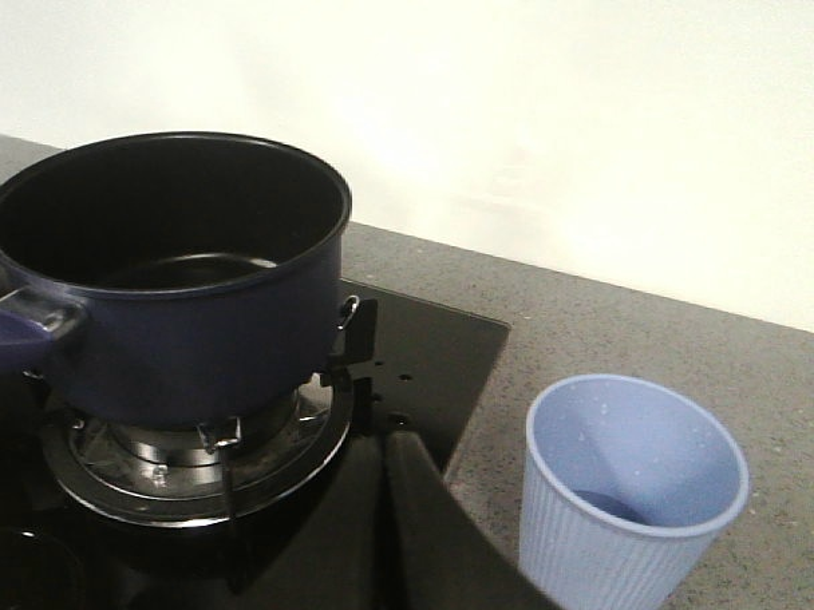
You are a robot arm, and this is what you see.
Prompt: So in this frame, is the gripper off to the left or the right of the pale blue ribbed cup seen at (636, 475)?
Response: left

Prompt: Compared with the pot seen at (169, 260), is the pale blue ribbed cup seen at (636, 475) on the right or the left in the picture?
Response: right

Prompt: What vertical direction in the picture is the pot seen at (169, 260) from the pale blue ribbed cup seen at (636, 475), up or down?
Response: up

